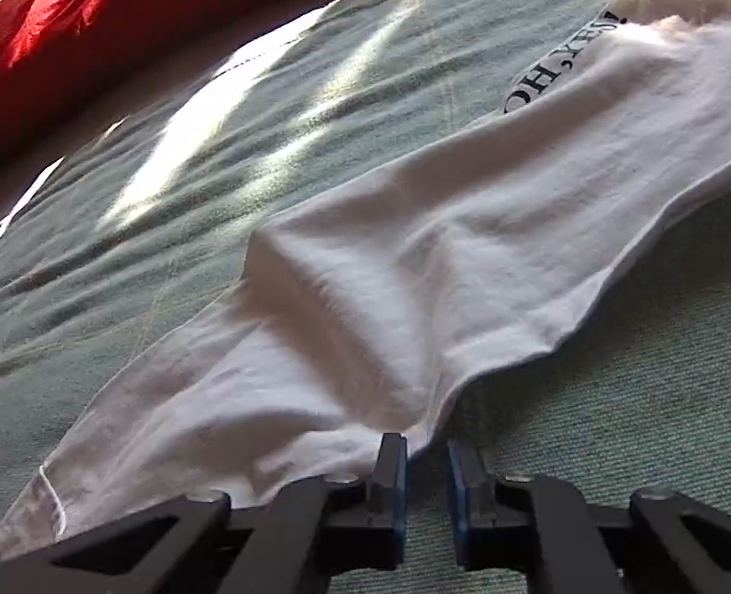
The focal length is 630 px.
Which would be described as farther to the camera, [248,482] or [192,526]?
[248,482]

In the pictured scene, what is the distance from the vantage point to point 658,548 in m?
0.076

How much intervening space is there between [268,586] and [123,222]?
364mm

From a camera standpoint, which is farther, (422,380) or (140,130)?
(140,130)

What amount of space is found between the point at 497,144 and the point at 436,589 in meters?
0.171

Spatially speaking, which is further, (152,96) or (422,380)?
(152,96)

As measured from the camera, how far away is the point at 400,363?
0.638 feet

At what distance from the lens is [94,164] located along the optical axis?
1.660ft

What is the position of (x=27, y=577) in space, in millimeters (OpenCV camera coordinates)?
(-43, 35, 65)

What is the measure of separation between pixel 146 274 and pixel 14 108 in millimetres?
520

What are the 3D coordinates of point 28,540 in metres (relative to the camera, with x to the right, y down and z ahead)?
(-0.134, 0.094, 0.206)

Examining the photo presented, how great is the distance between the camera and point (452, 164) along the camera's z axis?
24.9 cm

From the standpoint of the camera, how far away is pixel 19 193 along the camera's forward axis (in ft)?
1.850

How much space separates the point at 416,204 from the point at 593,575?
193 millimetres

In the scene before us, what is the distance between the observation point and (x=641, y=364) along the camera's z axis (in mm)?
179

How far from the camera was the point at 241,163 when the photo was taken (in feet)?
1.244

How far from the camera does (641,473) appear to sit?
0.509 feet

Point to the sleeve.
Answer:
[426,256]
